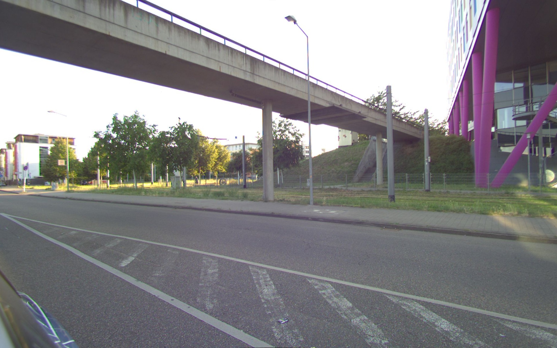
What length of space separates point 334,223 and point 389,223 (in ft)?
5.85

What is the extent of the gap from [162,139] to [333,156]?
28160 mm

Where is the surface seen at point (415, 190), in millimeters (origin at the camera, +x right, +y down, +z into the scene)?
(11734, 1370, 24092)

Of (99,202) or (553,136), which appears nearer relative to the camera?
(99,202)

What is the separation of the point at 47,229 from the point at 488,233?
12274mm

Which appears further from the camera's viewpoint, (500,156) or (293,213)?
(500,156)

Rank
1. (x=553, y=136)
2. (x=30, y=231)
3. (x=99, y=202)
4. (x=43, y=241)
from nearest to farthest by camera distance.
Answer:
1. (x=43, y=241)
2. (x=30, y=231)
3. (x=99, y=202)
4. (x=553, y=136)

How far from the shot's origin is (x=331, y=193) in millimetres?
25124

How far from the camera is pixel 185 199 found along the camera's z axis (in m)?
19.2

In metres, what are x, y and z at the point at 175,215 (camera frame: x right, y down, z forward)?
(-4.20, 1.74, 12.34)

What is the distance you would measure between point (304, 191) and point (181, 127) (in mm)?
12656

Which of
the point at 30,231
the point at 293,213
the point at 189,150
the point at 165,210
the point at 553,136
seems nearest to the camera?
the point at 30,231

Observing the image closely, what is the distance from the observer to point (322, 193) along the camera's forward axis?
83.3ft

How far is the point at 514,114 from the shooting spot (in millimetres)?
29638

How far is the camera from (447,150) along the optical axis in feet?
111

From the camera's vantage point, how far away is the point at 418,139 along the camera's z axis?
126ft

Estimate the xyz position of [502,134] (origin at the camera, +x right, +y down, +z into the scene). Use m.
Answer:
(24.00, -3.95, 30.37)

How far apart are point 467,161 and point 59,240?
3518cm

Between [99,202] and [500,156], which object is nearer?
[99,202]

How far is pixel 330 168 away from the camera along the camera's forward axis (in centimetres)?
4170

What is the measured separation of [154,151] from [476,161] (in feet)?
90.6

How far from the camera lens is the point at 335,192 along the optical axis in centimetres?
2599

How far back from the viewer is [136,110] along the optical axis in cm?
2774
